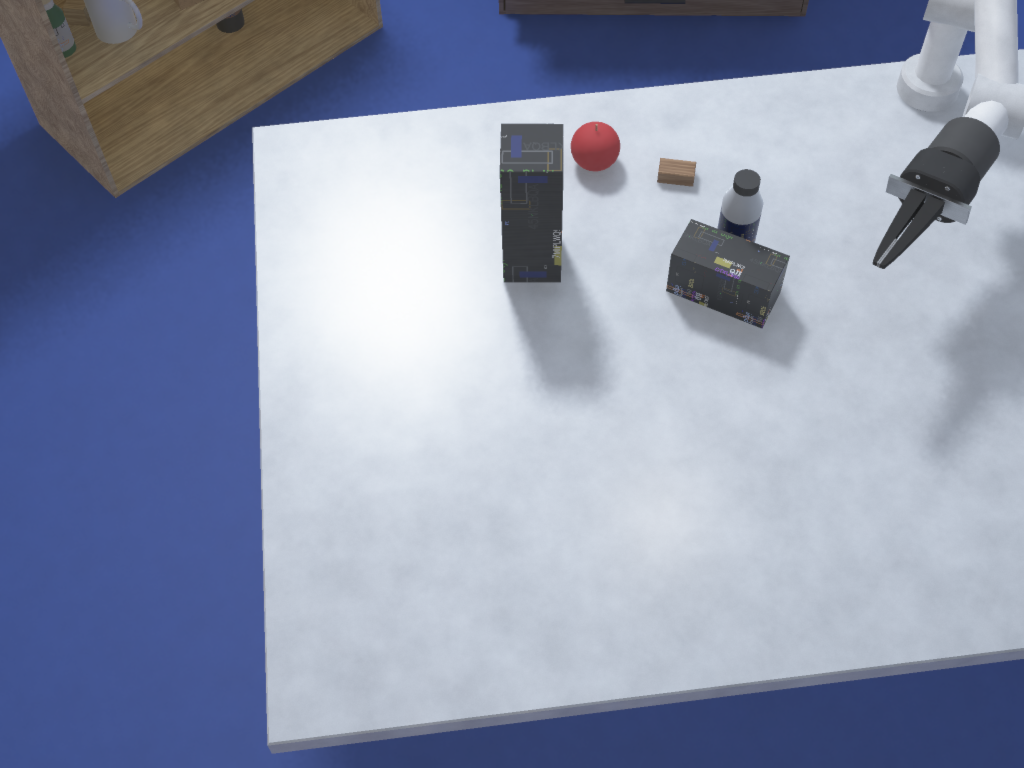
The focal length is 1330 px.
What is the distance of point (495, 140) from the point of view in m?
1.723

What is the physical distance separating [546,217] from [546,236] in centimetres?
3.4

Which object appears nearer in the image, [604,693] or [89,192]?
[604,693]

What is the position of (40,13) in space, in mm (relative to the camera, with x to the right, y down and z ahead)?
(-779, -612, 2196)

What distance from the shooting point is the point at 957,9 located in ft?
5.264

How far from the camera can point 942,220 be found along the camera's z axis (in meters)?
1.465

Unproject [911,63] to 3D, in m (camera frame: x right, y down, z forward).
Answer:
(0.522, -0.419, 1.737)

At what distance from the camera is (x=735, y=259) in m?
1.521

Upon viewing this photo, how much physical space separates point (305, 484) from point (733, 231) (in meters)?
0.573

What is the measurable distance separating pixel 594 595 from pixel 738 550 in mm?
162

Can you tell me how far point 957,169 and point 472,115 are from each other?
0.629m

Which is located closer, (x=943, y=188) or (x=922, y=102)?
(x=943, y=188)

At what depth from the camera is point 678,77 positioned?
273.9 centimetres

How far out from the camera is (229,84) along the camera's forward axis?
2.735 meters

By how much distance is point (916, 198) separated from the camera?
1444 millimetres

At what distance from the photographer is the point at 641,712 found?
2.020 metres

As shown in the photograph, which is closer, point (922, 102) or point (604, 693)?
point (604, 693)

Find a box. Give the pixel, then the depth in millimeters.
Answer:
(531,202), 1473 millimeters
